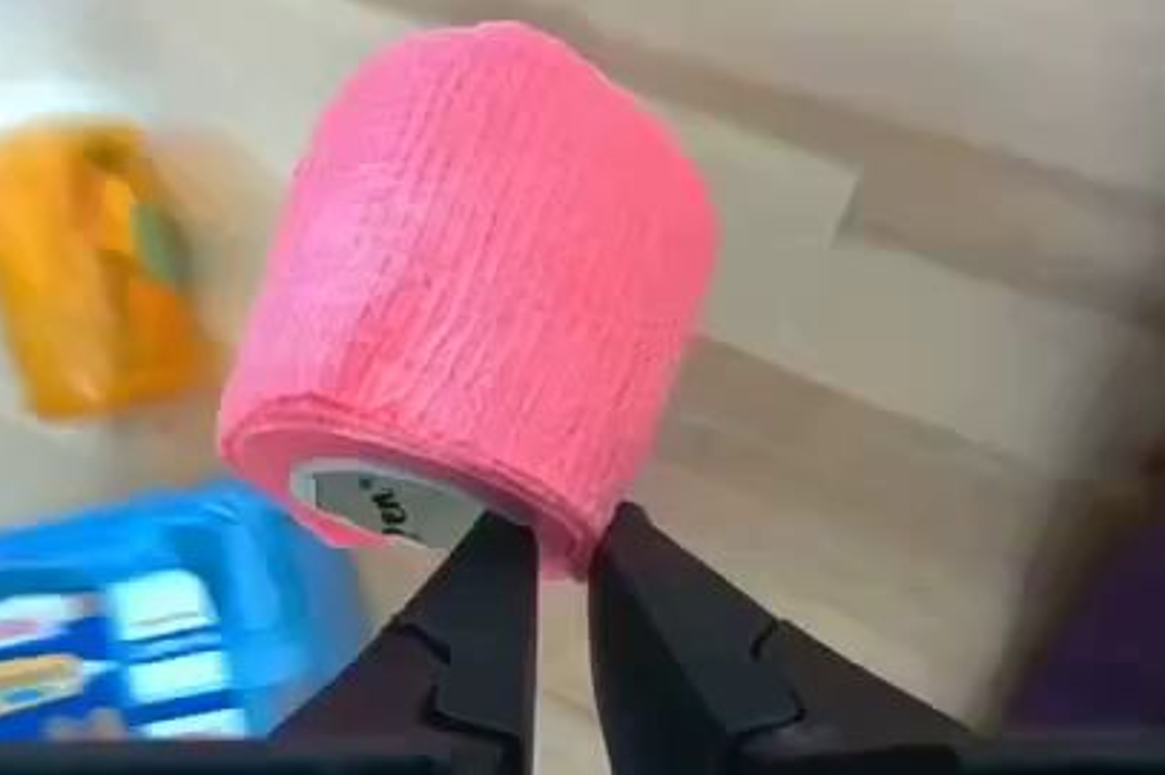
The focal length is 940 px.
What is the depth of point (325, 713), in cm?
6.1
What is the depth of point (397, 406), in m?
0.09
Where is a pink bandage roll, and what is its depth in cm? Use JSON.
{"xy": [492, 245], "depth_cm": 9.6}
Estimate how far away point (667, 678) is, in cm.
7.5
